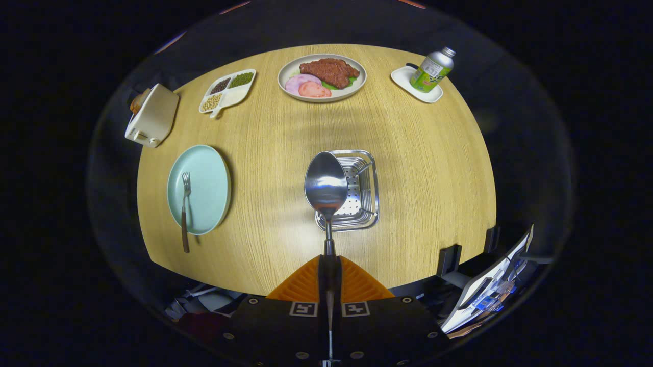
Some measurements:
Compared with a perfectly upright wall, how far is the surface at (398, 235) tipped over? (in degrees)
90
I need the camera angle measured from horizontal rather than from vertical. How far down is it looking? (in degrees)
82
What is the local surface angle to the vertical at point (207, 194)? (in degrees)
89
